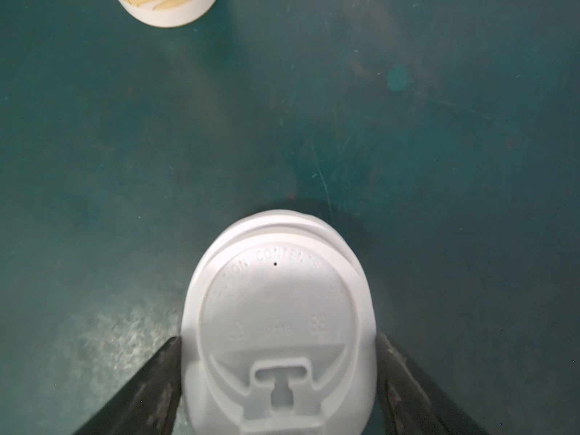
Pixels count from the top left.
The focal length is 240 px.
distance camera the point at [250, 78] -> I'd estimate 132 millimetres.
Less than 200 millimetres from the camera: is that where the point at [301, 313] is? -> Yep
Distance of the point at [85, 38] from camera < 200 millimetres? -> Yep
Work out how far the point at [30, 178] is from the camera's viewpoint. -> Maybe 114 millimetres.
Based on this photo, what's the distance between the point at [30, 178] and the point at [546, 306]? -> It's about 270 millimetres.
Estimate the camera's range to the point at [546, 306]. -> Roughly 135 millimetres.
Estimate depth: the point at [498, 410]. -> The camera is 126 millimetres from the point at [498, 410].
